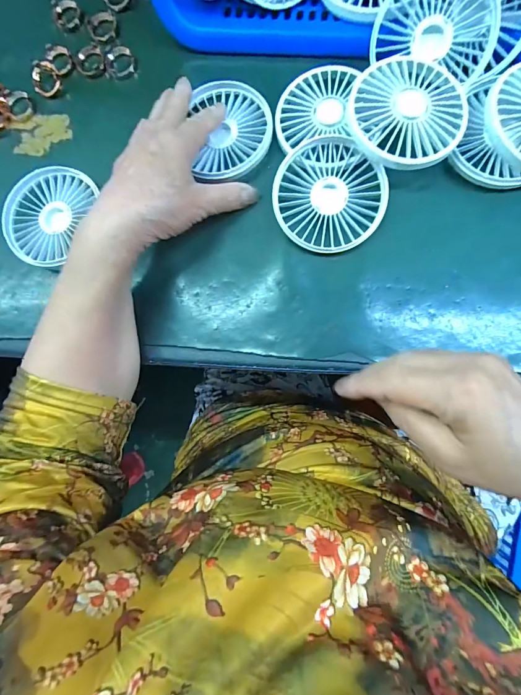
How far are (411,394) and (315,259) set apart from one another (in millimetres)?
141

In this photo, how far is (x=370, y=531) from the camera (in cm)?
20.6

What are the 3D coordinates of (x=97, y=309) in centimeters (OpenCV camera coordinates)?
(-11.2, -2.6, 24.4)

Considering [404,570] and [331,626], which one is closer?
[331,626]

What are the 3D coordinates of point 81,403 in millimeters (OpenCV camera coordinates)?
(-128, 40, 255)

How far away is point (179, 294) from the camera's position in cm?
31.1

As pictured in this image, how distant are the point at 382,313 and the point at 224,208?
0.152 meters

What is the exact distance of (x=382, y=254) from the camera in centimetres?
28.5

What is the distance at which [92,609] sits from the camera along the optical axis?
16.1cm

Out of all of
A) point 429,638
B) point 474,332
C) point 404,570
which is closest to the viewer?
point 429,638

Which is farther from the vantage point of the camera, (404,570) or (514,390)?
(404,570)

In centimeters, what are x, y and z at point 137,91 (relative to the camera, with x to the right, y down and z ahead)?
(-11.8, -24.5, 34.1)

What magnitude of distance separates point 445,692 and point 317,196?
1.013 feet

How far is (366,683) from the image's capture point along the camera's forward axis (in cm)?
14.9

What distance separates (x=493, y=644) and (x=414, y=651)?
0.043 metres

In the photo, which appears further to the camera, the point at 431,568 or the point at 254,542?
the point at 431,568

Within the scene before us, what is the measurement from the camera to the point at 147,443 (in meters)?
1.016

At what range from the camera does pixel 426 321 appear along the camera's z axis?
278 mm

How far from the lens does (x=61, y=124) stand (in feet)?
1.093

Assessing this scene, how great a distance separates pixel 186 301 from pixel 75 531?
7.22 inches

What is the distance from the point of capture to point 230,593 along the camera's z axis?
16.5cm

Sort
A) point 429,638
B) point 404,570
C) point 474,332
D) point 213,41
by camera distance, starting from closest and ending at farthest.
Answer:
point 429,638 → point 404,570 → point 474,332 → point 213,41

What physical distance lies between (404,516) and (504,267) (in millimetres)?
202
